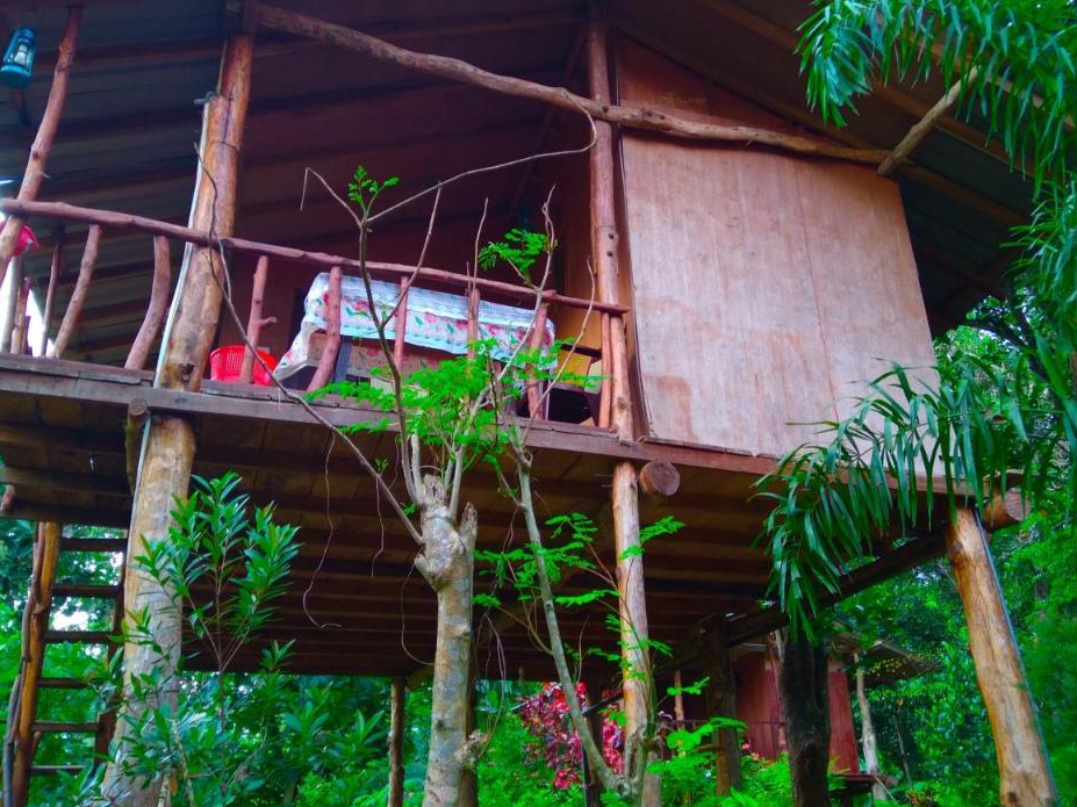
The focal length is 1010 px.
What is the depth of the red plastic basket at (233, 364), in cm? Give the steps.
Endpoints: (209, 358), (276, 365)
Actual span ≈ 37.4 cm
Span in the image = sqrt((276 - 209)^2 + (365 - 358)^2) = 67 px
Distance from the camera = focal length * actual span / span in the image = 1010 * 37.4 / 67 = 563.8 cm
